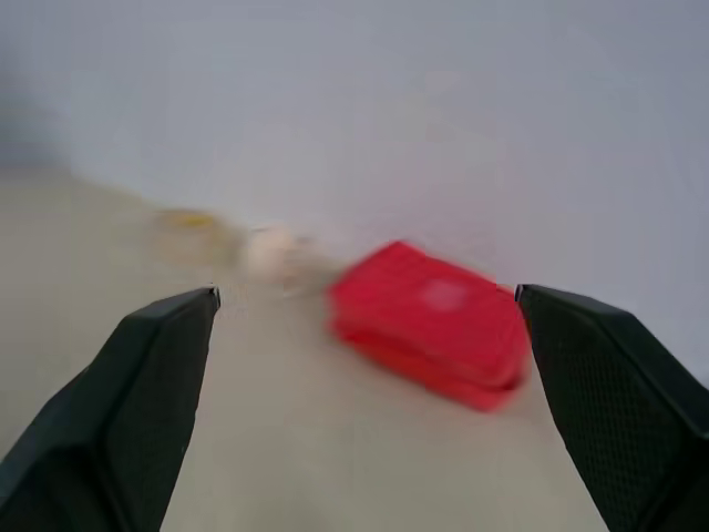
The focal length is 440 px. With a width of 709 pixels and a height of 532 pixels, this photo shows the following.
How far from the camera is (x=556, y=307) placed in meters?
0.08

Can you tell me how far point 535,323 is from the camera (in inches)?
3.66

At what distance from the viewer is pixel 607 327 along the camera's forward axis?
0.230 feet

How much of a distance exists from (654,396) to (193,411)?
0.255ft

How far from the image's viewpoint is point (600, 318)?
7.2 centimetres

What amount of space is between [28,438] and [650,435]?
0.08 meters

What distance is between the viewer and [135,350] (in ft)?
0.22

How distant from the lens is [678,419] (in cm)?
5.6

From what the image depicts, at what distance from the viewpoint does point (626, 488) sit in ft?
0.21

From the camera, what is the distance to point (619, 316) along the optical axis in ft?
0.24

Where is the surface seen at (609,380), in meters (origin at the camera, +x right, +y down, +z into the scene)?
(0.041, 0.018, 0.068)

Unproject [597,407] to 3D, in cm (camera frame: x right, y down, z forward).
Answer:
(4.1, 2.3, 7.1)

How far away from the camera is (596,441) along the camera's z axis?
0.234 ft

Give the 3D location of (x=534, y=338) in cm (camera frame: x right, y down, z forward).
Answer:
(4.0, 1.6, 9.4)
